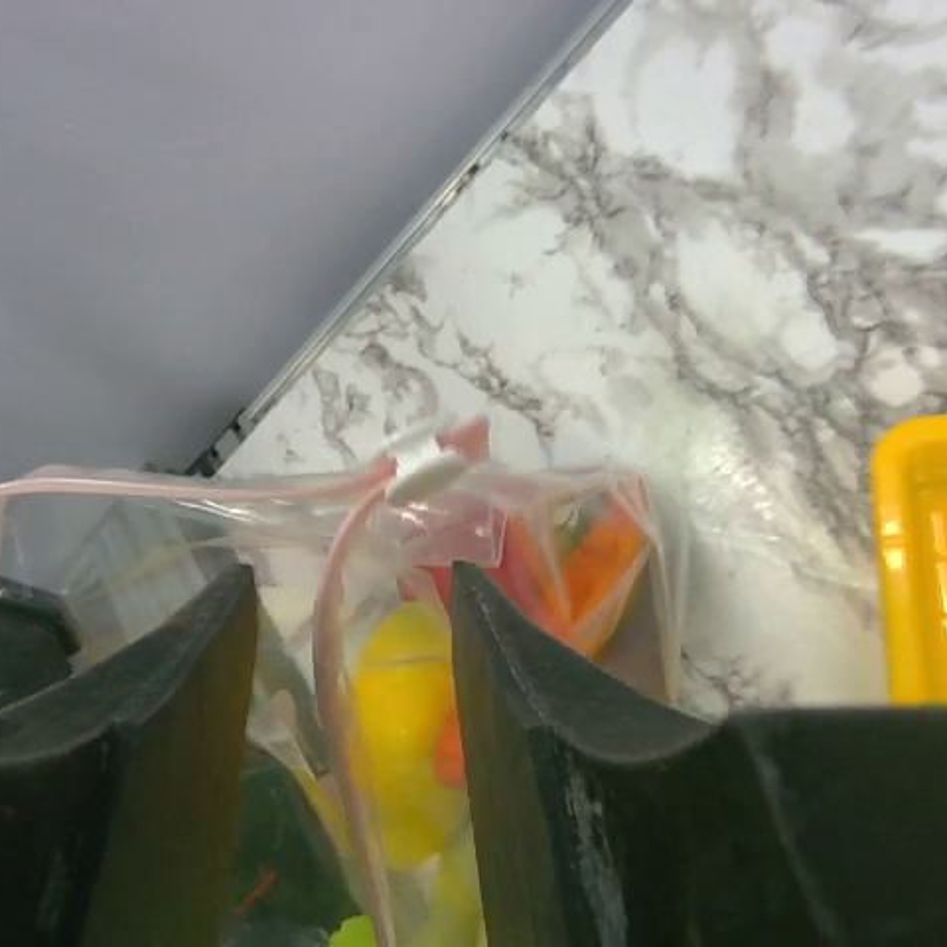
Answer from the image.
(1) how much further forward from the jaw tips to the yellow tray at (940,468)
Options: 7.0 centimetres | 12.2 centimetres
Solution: 12.2 centimetres
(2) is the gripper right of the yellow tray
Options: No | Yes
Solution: No
